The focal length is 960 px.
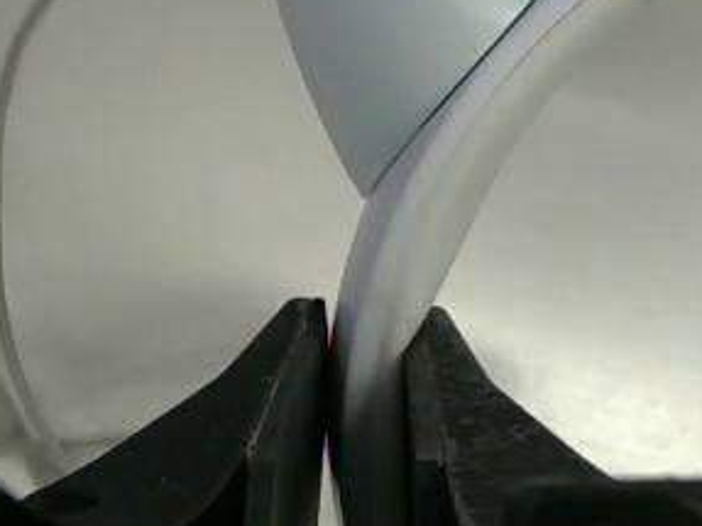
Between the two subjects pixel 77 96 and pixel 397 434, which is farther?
pixel 77 96

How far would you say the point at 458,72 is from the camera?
0.122 metres

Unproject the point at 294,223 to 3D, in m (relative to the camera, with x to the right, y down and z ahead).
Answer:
(-0.021, -0.015, 0.374)

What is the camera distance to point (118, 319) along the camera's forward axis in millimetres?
355

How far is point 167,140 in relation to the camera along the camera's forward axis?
37.5 centimetres

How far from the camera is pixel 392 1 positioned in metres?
0.125

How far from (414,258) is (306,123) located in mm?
269

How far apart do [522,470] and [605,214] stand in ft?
1.077

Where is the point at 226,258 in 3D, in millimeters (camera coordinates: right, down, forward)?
(-47, -2, 367)

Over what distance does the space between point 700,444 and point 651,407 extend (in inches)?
0.96

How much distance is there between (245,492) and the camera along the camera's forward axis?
0.262 ft

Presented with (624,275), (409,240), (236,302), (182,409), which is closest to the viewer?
(182,409)

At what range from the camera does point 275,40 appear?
392mm

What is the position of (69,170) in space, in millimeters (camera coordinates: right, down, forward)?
(-106, -35, 366)

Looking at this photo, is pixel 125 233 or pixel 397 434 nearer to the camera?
pixel 397 434

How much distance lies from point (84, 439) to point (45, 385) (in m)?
0.024

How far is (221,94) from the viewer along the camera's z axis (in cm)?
38.3

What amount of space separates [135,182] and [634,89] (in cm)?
21.6

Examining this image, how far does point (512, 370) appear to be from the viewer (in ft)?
1.221

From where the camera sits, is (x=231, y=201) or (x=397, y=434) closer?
(x=397, y=434)

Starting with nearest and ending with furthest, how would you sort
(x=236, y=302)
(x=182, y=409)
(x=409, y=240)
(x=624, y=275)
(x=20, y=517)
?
(x=20, y=517) → (x=182, y=409) → (x=409, y=240) → (x=236, y=302) → (x=624, y=275)

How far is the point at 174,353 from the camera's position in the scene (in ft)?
1.165

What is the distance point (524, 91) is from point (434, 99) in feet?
0.039
